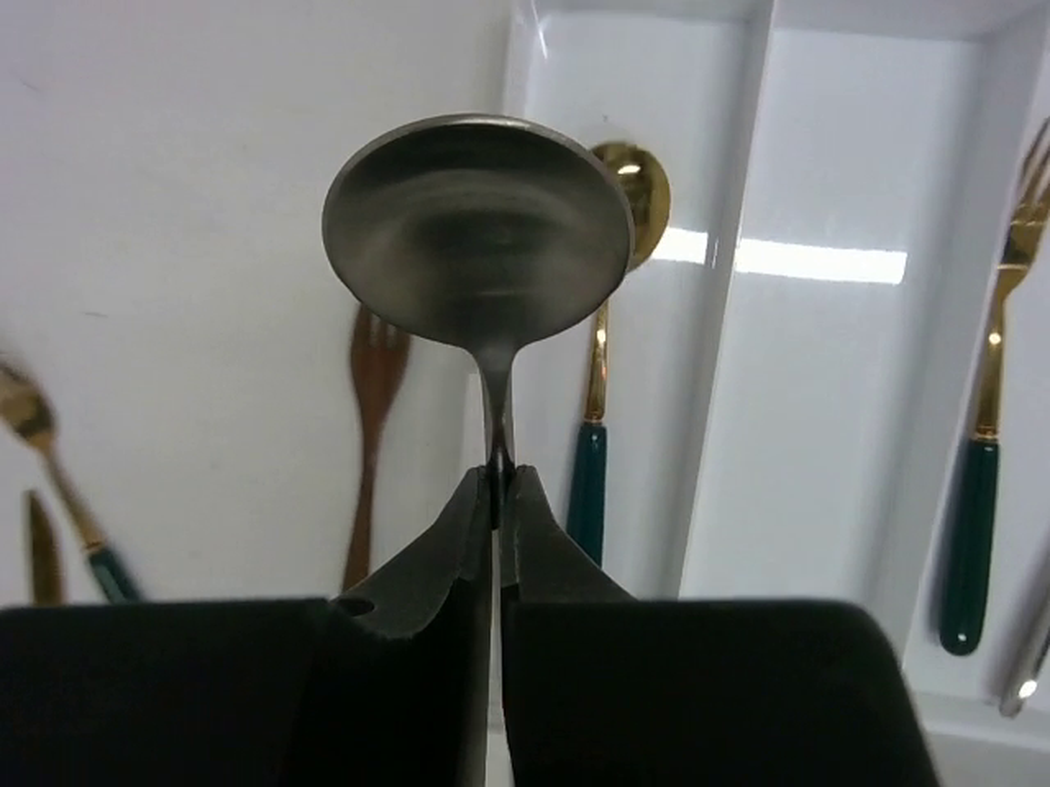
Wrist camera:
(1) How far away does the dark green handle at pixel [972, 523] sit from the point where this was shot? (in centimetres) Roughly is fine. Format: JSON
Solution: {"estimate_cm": 23}
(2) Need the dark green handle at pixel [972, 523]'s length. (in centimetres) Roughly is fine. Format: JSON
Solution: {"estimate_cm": 8}
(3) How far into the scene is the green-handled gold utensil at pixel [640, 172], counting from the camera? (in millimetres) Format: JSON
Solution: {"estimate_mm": 218}
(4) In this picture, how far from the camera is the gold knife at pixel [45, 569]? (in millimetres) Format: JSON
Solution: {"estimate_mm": 293}
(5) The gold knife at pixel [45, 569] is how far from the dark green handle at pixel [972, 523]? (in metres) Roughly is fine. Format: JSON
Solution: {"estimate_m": 0.39}
